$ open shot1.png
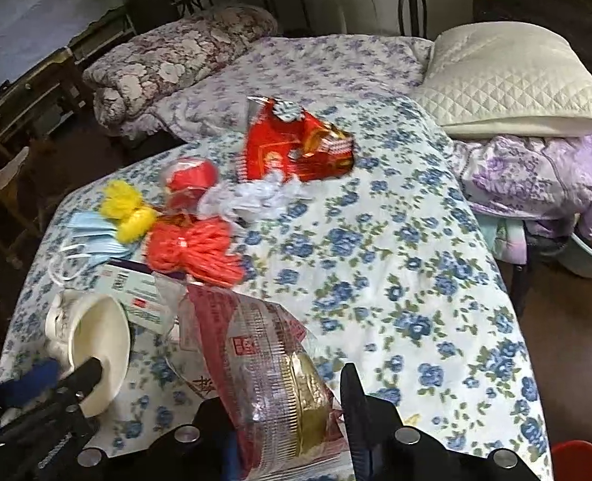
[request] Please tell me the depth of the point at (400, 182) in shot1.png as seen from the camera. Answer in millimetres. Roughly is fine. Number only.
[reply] 259
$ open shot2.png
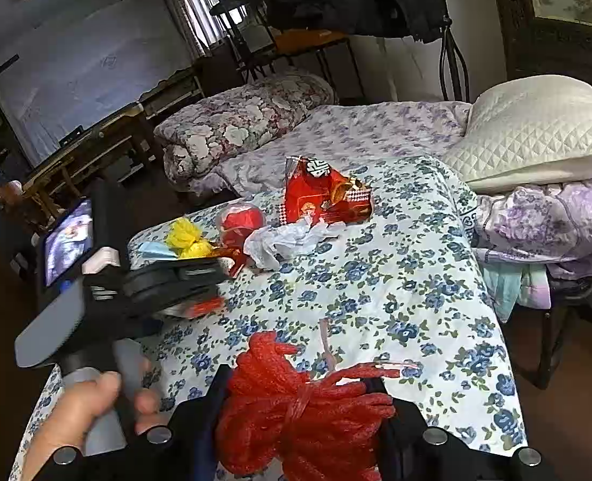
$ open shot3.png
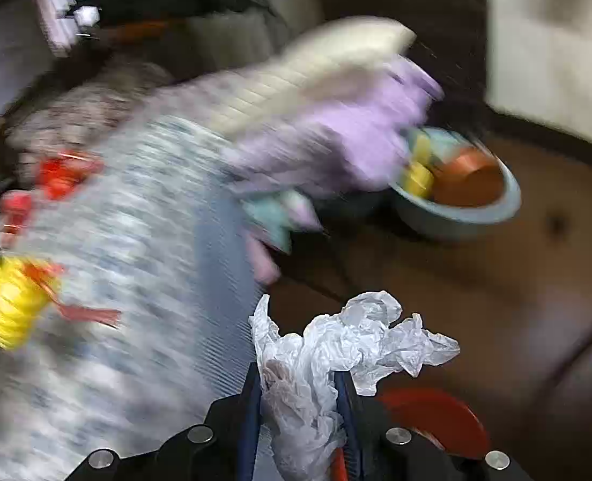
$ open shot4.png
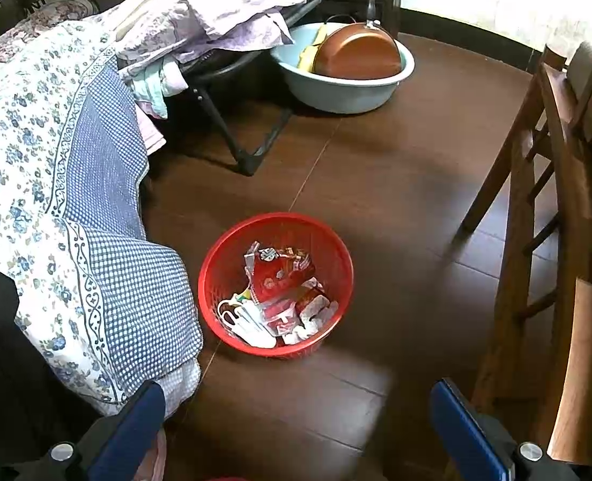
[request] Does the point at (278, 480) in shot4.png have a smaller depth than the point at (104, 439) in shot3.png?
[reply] Nope.
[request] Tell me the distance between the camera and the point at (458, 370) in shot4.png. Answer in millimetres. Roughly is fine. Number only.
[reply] 502
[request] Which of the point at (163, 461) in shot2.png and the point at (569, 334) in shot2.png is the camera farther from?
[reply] point at (569, 334) in shot2.png
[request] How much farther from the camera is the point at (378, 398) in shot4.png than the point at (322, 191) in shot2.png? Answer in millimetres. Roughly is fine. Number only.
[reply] 134
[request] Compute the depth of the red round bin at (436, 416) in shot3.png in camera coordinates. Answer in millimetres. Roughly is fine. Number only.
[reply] 424
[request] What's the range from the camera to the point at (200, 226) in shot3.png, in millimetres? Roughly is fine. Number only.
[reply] 469
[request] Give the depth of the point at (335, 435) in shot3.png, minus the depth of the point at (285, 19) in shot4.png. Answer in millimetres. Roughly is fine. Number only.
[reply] -572
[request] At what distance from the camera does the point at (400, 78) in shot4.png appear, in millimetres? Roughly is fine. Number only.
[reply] 737
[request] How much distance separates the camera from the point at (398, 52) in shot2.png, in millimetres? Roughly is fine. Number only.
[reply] 1325
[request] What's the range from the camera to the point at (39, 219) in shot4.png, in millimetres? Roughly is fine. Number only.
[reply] 228
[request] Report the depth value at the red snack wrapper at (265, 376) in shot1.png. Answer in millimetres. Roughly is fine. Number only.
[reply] 89
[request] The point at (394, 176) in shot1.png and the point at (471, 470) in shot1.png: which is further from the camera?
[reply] point at (394, 176) in shot1.png
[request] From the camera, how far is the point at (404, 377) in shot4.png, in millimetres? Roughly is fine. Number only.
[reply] 509
